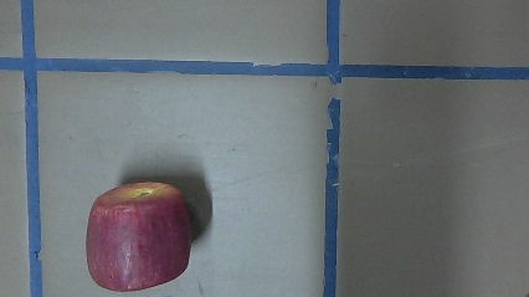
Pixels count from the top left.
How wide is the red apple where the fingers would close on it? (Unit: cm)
approximately 7 cm
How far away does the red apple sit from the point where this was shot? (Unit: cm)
approximately 40 cm
